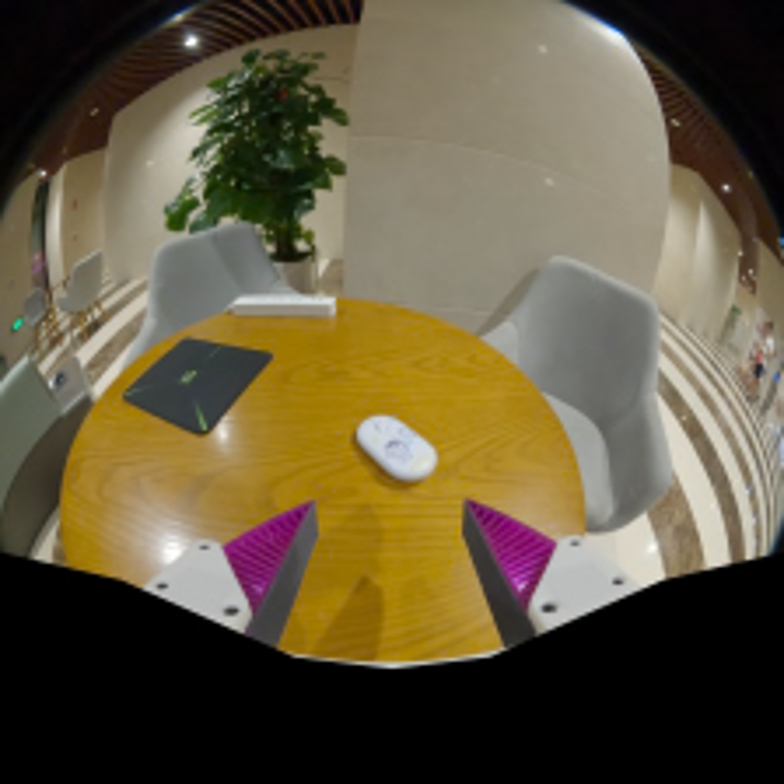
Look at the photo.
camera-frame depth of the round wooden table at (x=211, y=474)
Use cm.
30.7 cm
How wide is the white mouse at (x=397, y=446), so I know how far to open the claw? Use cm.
5.7 cm
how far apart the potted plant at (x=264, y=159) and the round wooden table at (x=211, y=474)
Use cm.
143.7 cm
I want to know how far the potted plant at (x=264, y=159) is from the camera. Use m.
1.021 m
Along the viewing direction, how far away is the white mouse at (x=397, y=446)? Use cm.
33.7 cm
